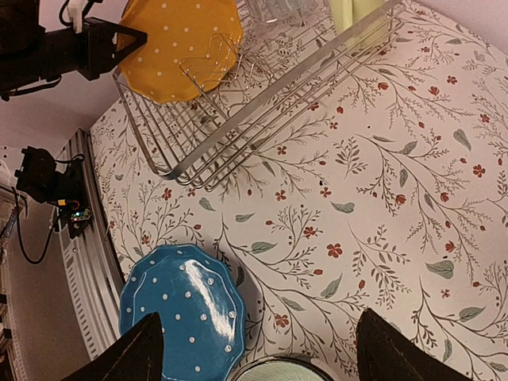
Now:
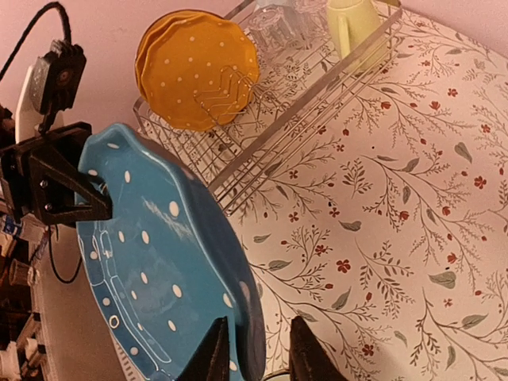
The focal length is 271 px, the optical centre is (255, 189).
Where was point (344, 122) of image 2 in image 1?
[338, 100]
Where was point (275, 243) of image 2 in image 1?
[259, 223]
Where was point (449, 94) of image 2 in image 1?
[449, 81]
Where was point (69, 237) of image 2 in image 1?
[38, 214]
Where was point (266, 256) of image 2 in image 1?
[248, 237]
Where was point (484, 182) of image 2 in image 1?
[483, 170]
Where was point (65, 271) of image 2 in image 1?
[33, 250]
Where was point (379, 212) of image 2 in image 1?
[374, 194]
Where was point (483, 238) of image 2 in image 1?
[482, 228]
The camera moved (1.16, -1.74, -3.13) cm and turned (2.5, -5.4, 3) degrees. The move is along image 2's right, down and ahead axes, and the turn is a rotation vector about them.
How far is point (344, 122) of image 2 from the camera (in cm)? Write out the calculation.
Match in image 1: (338, 100)
Lens distortion: too large to triangulate
Depth by eye: about 37.1 cm
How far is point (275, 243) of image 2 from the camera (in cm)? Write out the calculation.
Match in image 1: (259, 223)
Lens distortion: small
Without the rotation = (259, 223) rotated by (-2.5, 5.4, -3) degrees = (287, 234)
Disparity in x = 287 - 275 = 12 px
Pixels from centre = 287 - 255 = 32 px
Depth = (focal length * move right - pixels from centre * move ahead) / disparity = (271 * 1.16 - 32 * (-3.13)) / 12 = (314.36 - (-100.16)) / 12 = 414.52 / 12 = 34.5 cm
